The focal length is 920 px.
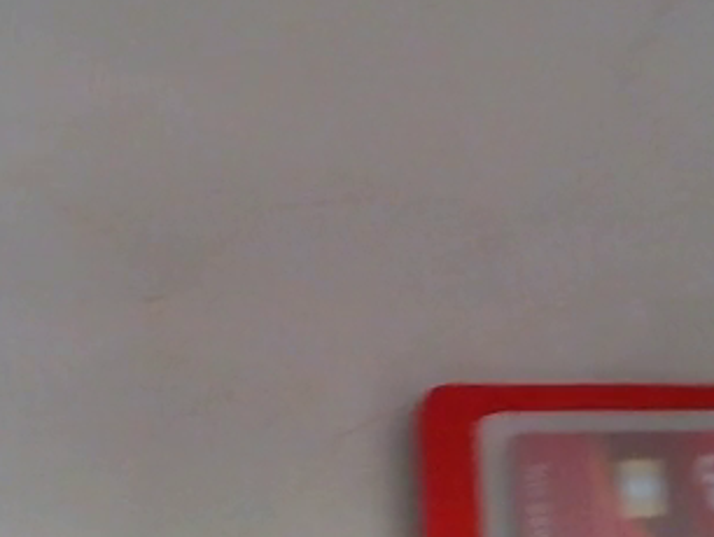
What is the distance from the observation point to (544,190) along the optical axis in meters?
0.201

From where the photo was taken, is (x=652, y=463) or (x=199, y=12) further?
(x=199, y=12)

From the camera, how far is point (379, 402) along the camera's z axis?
7.15 inches

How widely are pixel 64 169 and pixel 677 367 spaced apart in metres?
0.134

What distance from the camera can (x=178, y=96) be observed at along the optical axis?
0.193 metres

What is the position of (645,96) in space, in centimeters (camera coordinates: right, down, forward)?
(6.6, -3.9, 21.3)

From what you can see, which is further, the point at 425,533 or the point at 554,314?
the point at 554,314

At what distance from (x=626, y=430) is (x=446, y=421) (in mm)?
36

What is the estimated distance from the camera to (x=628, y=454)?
17.7 cm

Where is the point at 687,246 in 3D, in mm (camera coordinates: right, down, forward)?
(73, -5, 203)

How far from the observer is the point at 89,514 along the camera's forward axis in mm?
167

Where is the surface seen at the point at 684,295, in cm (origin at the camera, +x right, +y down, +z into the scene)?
(7.2, 0.6, 20.0)

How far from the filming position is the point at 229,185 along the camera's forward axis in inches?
7.47

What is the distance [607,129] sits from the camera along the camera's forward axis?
209 millimetres

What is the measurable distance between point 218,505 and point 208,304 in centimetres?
3.9

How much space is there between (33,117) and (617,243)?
0.125 meters

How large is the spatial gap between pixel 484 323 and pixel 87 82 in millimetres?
95

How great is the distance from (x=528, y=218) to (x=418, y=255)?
26 mm

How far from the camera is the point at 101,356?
17.5cm

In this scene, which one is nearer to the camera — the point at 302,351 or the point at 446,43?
the point at 302,351

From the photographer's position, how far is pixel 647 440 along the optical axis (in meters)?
0.179
